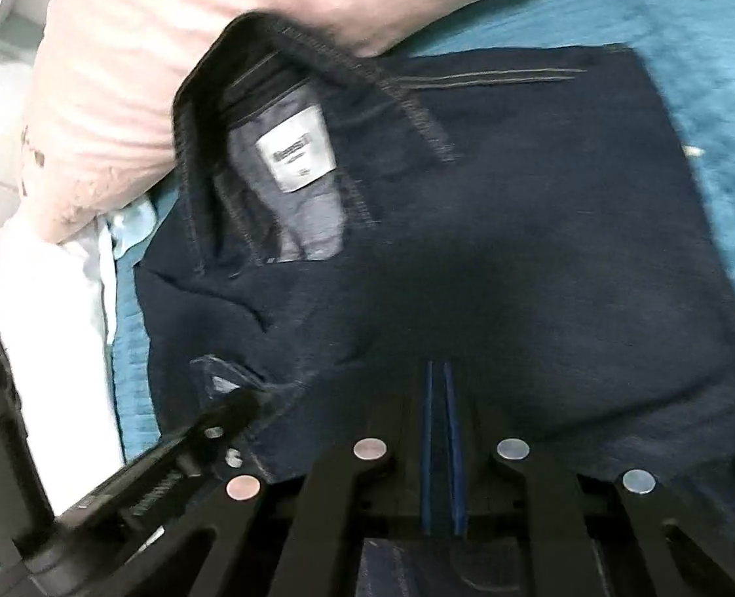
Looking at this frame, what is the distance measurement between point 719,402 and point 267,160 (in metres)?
0.325

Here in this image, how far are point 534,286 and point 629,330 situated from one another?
5.3 cm

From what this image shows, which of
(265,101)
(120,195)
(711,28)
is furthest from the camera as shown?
(120,195)

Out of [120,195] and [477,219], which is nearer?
[477,219]

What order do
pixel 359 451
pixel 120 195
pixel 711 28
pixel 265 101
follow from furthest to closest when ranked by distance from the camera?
1. pixel 120 195
2. pixel 265 101
3. pixel 711 28
4. pixel 359 451

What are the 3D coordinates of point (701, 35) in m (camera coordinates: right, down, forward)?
(0.193, -0.158, 0.140)

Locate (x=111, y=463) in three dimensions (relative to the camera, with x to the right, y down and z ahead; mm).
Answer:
(-329, 208, 405)

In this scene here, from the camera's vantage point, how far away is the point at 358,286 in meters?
0.242

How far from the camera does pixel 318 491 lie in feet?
0.225

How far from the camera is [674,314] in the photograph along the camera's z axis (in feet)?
0.479

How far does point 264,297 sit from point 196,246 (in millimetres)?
81

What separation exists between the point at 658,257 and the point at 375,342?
155 mm

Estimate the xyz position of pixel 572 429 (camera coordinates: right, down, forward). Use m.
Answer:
(0.094, 0.064, 0.167)

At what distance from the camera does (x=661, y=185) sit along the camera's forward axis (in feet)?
0.520

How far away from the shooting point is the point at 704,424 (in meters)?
0.133

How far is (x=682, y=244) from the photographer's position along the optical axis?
0.485ft

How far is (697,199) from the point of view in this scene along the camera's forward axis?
14.5cm

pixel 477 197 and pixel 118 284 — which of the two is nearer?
pixel 477 197

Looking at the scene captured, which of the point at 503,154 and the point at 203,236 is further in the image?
the point at 203,236

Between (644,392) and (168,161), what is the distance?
1.338 ft

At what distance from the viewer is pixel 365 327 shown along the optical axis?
9.13 inches

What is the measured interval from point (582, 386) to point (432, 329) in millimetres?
83

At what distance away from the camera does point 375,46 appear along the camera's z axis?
0.248m
